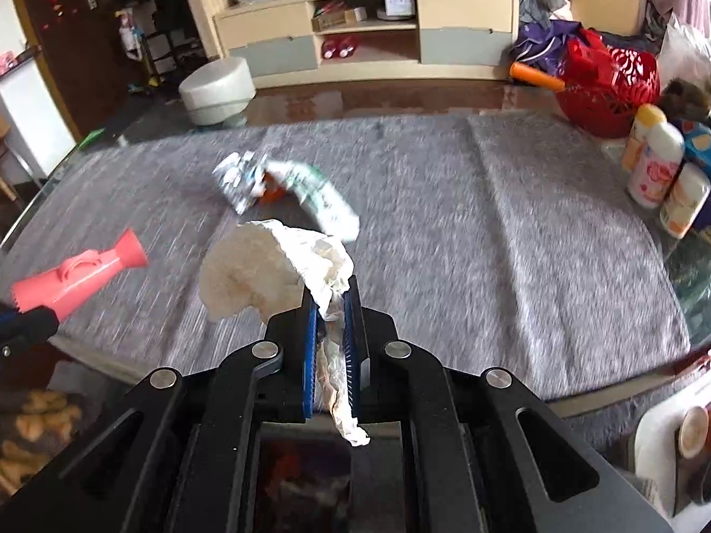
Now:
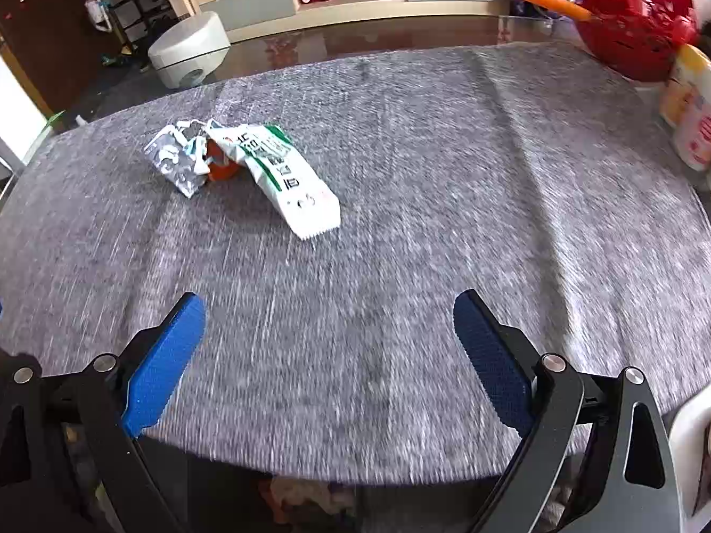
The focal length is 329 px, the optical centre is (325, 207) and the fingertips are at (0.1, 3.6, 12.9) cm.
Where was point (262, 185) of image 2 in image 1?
[305, 206]
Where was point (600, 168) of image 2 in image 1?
[555, 207]
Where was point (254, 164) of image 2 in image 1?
[300, 191]
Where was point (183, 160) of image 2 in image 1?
[242, 184]
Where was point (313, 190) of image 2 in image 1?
[341, 212]
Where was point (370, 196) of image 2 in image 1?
[379, 221]
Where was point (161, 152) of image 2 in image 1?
[225, 176]
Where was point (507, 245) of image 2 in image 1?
[475, 256]
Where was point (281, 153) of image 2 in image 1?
[319, 185]
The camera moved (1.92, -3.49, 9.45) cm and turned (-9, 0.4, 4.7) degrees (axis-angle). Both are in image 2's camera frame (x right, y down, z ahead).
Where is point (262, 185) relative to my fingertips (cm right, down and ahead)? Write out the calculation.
Same point in image 1: (305, 206)
Lens distortion: small
Corrected for the turn = (305, 206) rotated by (9, -0.4, -4.7) degrees = (300, 156)
Parallax in x = 300 - 262 = 38 px
Pixels from centre = 300 - 325 = -25 px
Depth = (focal length * move right - pixels from centre * move ahead) / parallax = (329 * 1.92 - (-25) * 9.45) / 38 = (631.68 - (-236.25)) / 38 = 867.93 / 38 = 22.8 cm
Right of the camera = (x - centre x) * depth / focal length = (262 - 325) * 22.8 / 329 = -4.4 cm
Down from the camera = (y - centre y) * depth / focal length = (185 - 207) * 22.8 / 329 = -1.5 cm
Offset = (right, down, depth) - fingertips = (-4.4, -1.5, 22.8) - (0.1, 3.6, 12.9) = (-4.5, -5.1, 9.9) cm
Between the fingers? no
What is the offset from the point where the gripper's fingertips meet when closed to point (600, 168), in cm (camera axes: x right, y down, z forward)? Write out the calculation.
Same point in image 1: (555, 207)
Lens distortion: too large to triangulate
Depth by eye ~ 20.4 cm
Right of the camera ~ 23.3 cm
Down from the camera ~ -3.3 cm
Offset = (right, down, depth) - fingertips = (23.3, -3.3, 20.4) - (0.1, 3.6, 12.9) = (23.2, -6.9, 7.5) cm
Between the fingers? no
